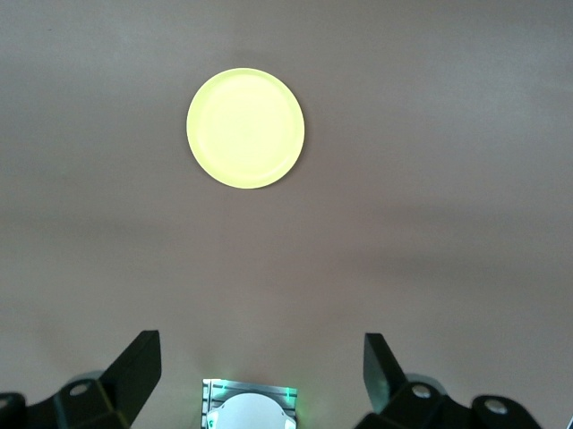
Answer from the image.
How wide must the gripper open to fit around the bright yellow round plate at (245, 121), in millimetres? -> The bright yellow round plate at (245, 121): about 184 millimetres.
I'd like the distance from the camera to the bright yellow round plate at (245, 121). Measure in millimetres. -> 553 millimetres.
